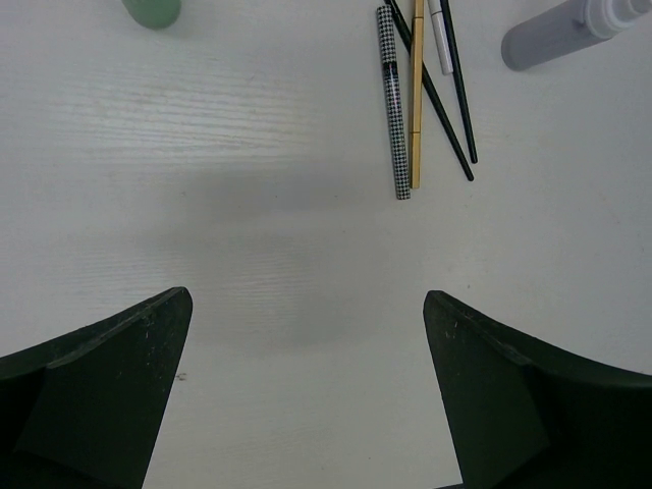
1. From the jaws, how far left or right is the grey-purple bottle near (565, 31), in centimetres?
right by 15.1
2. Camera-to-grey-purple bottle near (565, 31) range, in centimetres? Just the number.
23.7
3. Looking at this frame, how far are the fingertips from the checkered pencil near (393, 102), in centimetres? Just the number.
17.8
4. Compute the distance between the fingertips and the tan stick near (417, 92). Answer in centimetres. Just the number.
18.9
